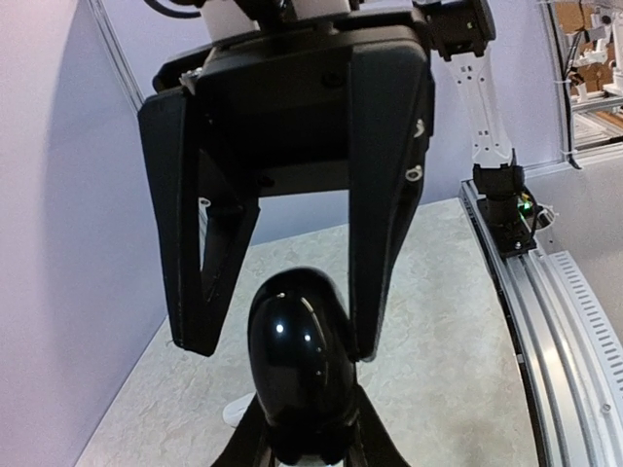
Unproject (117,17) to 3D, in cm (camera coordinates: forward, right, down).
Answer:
(68.0, -52.9, -58.4)

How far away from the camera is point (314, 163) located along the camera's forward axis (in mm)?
124

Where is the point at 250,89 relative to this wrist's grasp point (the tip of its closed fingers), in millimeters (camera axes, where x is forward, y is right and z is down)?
(2, -18, -95)

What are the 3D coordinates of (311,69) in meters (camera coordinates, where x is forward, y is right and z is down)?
(0.087, 0.001, -0.045)

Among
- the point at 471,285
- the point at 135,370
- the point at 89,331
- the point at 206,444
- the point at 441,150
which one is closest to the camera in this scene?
the point at 206,444

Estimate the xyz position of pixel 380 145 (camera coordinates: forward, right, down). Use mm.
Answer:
(74, 16, -19)

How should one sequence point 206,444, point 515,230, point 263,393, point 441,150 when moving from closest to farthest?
point 263,393, point 206,444, point 515,230, point 441,150

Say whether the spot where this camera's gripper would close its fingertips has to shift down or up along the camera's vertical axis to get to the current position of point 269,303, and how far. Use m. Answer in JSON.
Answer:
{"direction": "up", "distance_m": 0.036}

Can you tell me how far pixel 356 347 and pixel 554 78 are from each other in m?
0.811

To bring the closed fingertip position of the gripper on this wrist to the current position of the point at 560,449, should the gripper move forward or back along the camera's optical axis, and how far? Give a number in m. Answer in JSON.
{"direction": "forward", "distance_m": 0.124}

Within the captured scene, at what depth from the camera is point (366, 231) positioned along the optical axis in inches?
2.89

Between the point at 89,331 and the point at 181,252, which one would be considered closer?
the point at 181,252

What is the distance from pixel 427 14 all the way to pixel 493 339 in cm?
43.4

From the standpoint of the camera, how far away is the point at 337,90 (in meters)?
0.093

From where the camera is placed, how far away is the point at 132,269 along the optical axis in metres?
0.703

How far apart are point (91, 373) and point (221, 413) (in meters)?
0.315

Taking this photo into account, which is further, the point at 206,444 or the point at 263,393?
the point at 206,444

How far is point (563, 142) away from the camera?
61.7 centimetres

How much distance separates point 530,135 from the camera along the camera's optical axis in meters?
0.641

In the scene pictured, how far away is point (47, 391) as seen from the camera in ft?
1.378

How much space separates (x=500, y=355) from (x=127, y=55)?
1.060 metres

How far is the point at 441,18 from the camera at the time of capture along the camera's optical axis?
1.105 feet

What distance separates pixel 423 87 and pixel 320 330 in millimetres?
63

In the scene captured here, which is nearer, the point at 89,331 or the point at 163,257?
the point at 163,257

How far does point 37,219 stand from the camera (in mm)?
492

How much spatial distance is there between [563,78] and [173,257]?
829mm

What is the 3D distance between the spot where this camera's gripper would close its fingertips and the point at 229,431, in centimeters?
40.8
